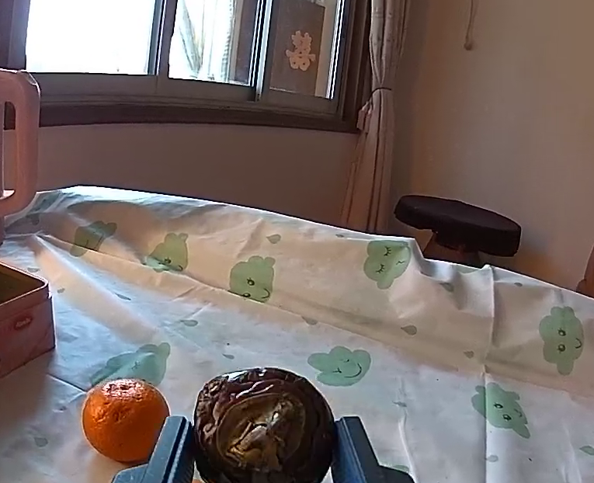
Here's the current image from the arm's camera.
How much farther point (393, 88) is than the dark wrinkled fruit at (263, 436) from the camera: 2.25 m.
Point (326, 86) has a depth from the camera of 2.33 m.
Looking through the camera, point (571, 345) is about 0.35 m away.
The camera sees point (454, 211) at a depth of 2.13 m.
